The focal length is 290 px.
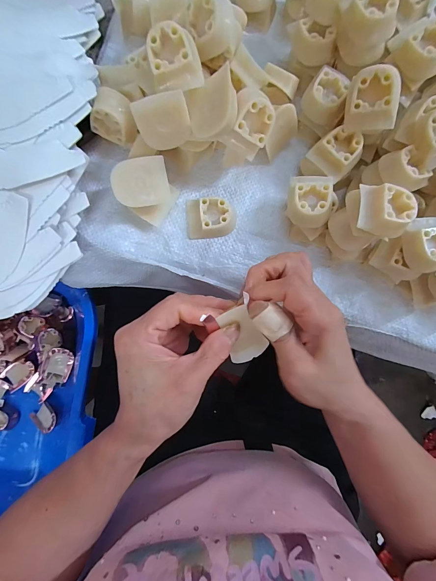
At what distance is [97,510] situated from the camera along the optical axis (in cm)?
20.8

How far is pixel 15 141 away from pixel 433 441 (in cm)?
137.2

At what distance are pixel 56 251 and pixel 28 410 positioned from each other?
0.392m

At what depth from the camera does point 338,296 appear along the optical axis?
0.944 ft

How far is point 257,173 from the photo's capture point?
0.291 m

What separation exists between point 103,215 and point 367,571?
33.5 cm

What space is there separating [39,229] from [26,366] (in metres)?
0.344

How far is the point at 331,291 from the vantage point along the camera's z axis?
0.288m

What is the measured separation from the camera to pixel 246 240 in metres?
0.281

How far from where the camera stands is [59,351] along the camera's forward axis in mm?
423

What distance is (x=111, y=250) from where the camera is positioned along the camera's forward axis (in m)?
0.262

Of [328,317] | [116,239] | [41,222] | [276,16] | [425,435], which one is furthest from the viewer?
[425,435]

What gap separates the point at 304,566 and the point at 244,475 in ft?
0.271

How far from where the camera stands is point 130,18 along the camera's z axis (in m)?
0.263

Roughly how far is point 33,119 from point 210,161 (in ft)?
0.498

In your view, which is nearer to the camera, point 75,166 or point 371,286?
point 75,166

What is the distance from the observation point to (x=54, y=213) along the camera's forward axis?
0.237 m

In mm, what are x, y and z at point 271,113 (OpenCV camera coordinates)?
(41, -138, 223)

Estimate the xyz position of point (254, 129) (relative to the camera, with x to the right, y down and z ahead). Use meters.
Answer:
(0.029, -0.132, 0.233)

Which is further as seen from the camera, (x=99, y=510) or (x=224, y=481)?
(x=224, y=481)

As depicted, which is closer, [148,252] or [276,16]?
[148,252]

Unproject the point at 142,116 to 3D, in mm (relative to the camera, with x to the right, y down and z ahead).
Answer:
(-56, -129, 213)

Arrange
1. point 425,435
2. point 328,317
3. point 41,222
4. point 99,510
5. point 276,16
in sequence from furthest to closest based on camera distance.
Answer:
point 425,435
point 276,16
point 41,222
point 99,510
point 328,317
